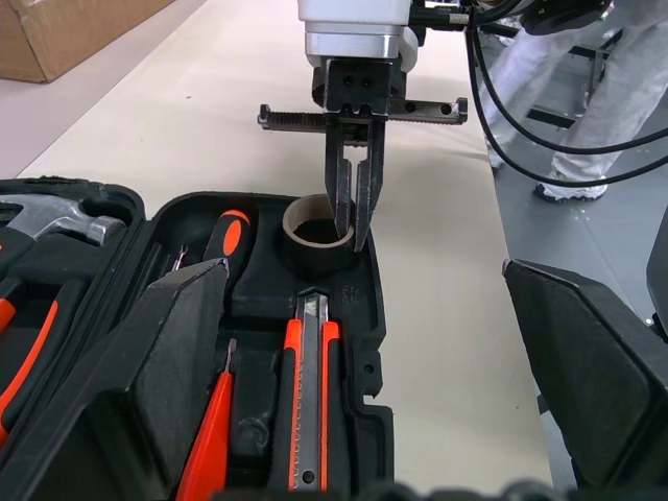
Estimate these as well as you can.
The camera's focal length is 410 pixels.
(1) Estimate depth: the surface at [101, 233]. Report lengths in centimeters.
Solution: 25.0
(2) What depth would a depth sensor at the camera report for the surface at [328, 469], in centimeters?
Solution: 17.7
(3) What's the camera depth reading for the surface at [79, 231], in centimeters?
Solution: 25.4
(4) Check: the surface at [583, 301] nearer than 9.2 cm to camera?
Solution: yes
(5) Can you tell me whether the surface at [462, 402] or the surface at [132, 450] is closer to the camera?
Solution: surface at [132, 450]
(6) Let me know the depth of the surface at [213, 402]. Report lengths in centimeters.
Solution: 18.9
